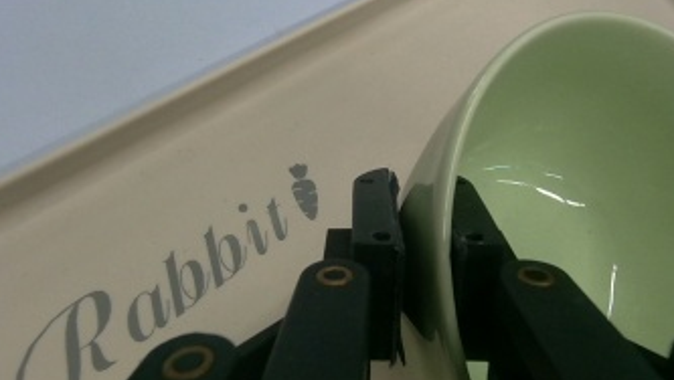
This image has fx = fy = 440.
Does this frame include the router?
nope
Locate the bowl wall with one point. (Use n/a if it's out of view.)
[632, 152]
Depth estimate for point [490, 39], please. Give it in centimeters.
19.7 cm from the camera.
